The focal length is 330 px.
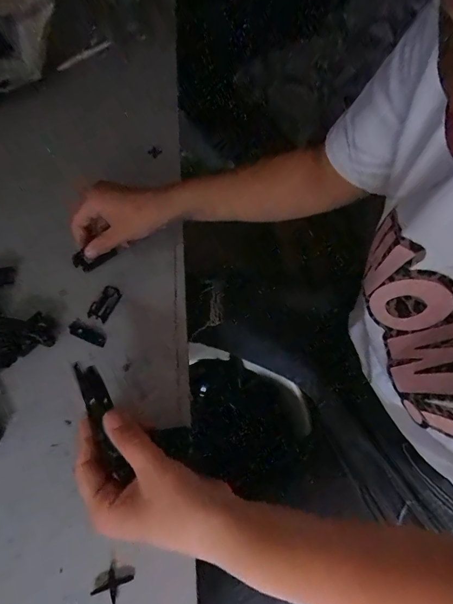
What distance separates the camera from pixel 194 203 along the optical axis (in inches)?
13.63

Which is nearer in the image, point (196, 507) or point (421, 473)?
point (196, 507)

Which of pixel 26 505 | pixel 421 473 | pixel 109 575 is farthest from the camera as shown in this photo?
pixel 421 473

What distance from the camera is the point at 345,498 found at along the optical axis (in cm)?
40.3

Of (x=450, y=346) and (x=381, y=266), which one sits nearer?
(x=450, y=346)

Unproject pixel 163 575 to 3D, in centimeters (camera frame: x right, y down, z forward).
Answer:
(-4.6, 20.0, 23.7)

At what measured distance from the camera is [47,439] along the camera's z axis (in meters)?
0.290

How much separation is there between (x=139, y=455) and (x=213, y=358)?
0.403 meters

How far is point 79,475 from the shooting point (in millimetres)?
218

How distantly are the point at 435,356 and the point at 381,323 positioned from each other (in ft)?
0.207

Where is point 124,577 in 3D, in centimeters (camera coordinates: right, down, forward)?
(-7.4, 20.0, 23.5)

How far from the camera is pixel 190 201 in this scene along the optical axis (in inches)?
13.54

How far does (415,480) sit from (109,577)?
0.338 m

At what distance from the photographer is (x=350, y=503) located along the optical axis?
1.297 feet

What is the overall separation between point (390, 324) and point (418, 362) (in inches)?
1.73

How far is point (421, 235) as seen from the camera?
0.234 meters

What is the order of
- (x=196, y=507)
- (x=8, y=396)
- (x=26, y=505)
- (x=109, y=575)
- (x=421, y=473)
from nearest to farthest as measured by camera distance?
1. (x=196, y=507)
2. (x=109, y=575)
3. (x=26, y=505)
4. (x=8, y=396)
5. (x=421, y=473)

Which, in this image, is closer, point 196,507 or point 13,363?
point 196,507

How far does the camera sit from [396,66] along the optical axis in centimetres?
25.6

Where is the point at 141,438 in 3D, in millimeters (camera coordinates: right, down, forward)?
(-58, 92, 220)

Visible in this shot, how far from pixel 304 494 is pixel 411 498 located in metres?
0.123

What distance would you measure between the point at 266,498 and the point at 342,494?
0.315 feet

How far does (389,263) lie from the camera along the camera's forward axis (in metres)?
0.262
